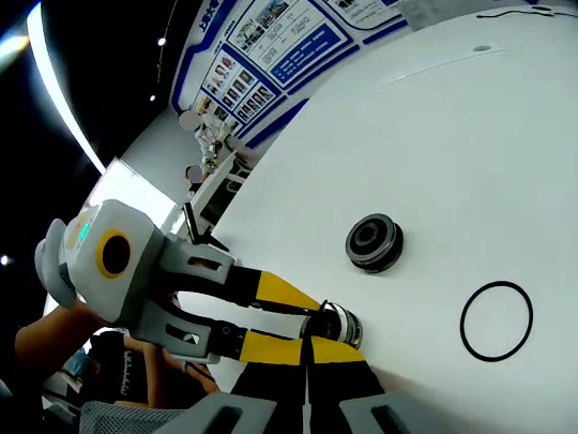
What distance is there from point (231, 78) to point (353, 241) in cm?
324.4

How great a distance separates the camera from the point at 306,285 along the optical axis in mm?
202

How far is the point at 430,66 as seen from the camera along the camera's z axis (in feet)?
0.97

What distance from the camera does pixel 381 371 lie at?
0.10 meters

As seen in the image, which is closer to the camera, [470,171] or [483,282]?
[483,282]

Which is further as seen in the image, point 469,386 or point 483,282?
point 483,282

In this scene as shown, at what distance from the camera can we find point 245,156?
7.373ft

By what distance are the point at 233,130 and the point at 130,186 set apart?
214.6 cm

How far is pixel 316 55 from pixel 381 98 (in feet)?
7.09

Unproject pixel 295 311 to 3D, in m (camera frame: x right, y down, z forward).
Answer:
(0.004, 0.061, 0.138)

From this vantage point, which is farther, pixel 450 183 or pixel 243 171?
pixel 243 171

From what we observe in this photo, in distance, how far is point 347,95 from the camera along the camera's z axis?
51.8 cm

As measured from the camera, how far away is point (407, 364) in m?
0.09

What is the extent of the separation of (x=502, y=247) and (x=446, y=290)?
45mm

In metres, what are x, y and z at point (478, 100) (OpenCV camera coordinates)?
(0.208, -0.139, 0.161)

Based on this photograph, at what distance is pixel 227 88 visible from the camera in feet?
9.27

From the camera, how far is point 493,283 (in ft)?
0.27
